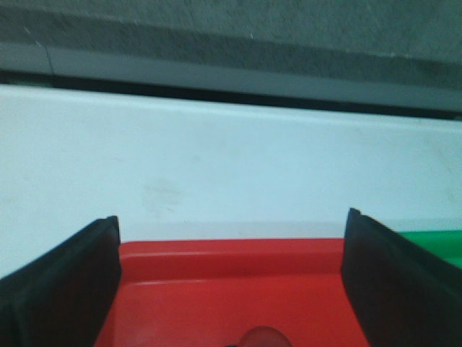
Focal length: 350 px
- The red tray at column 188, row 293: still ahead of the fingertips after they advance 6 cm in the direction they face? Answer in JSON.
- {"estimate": true}
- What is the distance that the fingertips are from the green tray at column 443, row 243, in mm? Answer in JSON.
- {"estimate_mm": 342}
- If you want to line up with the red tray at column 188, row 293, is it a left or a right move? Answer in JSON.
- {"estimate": "left"}
